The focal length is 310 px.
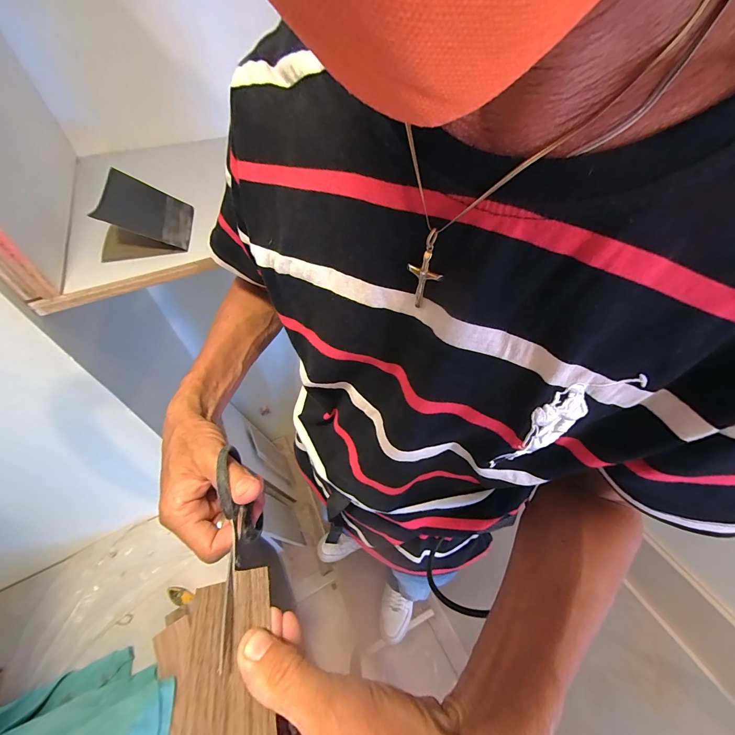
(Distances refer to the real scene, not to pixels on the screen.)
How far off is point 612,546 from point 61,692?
985 millimetres

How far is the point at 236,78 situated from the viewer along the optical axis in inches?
8.23

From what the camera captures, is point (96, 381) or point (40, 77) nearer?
point (96, 381)

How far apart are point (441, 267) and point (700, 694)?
1.134 m

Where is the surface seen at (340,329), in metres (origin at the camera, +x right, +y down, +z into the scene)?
(-0.018, -0.026, 0.215)

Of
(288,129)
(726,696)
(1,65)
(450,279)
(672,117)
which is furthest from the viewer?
(726,696)

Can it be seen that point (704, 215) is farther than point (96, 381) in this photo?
No

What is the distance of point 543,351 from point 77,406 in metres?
0.635

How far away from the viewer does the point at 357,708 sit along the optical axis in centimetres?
13.9

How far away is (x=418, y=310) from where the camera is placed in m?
0.183

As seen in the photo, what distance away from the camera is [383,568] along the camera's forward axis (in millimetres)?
1559

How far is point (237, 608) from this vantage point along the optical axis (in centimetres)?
18.3

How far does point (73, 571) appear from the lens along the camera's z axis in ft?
2.427

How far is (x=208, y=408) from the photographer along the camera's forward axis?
12.10 inches

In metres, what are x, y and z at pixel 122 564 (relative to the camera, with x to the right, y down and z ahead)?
(-0.582, 0.468, 0.748)

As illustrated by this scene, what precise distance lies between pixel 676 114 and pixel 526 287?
0.225 feet

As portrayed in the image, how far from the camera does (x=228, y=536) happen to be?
240mm

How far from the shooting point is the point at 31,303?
1.279 ft

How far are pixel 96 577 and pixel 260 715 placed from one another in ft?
2.864

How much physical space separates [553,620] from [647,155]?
0.798 ft

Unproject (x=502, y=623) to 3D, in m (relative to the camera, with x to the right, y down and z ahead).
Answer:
(0.086, 0.162, 0.199)

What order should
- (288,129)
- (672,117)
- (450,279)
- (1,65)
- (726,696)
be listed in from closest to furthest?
(672,117) → (450,279) → (288,129) → (1,65) → (726,696)

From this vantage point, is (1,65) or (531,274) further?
(1,65)
